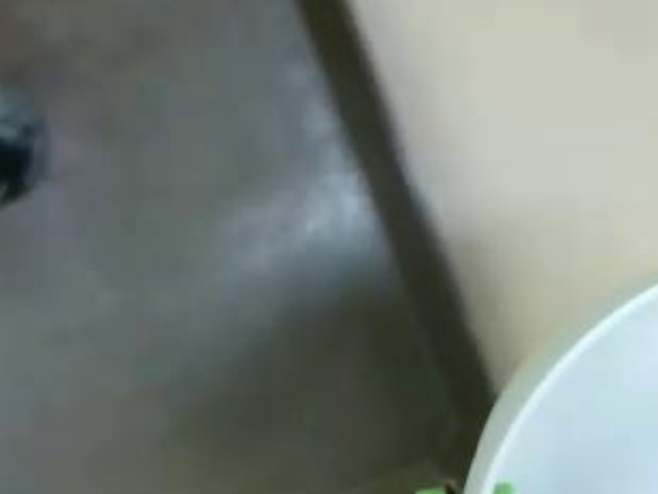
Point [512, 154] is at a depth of 323mm.
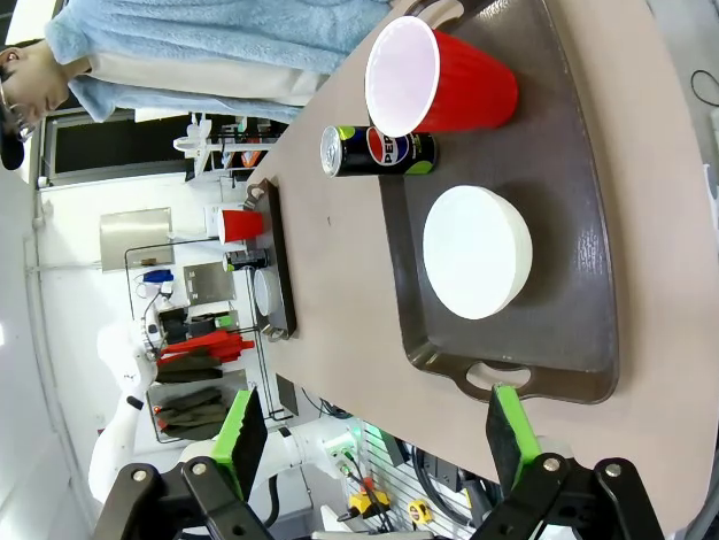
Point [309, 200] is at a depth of 788mm.
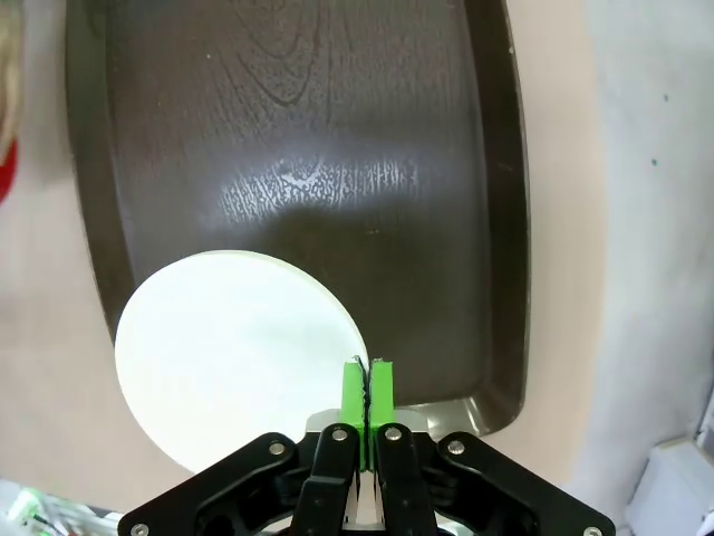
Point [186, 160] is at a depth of 240mm.
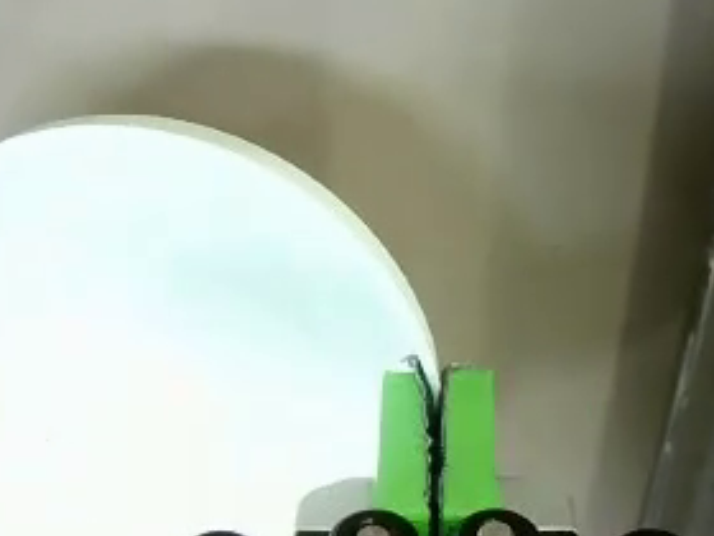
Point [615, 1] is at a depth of 164mm.
